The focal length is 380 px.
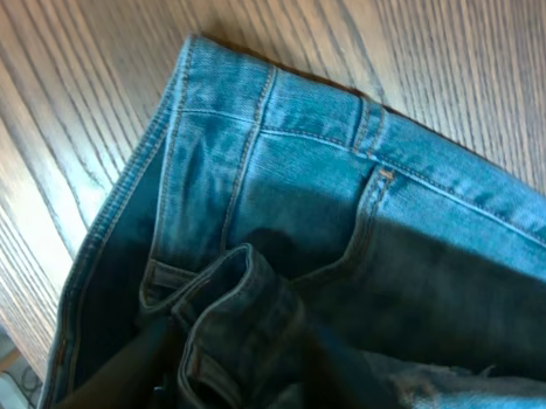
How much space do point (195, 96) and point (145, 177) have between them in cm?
4.4

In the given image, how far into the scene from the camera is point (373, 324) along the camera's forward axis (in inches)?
7.76

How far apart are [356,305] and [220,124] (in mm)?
112

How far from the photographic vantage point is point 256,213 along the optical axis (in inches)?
7.29

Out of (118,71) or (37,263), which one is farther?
(37,263)

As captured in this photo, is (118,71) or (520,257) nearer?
(118,71)

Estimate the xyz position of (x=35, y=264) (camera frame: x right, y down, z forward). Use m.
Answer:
(-0.139, 0.035, 0.211)

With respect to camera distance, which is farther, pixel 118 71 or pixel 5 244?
pixel 5 244

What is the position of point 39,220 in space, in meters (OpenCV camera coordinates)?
(-0.131, 0.009, 0.201)

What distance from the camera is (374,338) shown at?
198mm

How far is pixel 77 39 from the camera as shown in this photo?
0.559ft

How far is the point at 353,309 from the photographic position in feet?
0.642

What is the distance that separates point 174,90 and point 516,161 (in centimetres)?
16.6

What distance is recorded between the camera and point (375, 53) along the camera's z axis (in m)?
0.174

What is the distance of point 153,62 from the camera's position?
0.572 ft

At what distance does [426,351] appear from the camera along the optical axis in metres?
0.201

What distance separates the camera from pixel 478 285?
200mm

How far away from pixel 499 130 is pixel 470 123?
0.014 m

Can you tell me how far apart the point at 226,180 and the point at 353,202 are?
6.2cm

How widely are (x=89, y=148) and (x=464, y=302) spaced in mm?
207

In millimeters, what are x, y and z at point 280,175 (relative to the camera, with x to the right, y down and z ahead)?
(3, -14, 182)
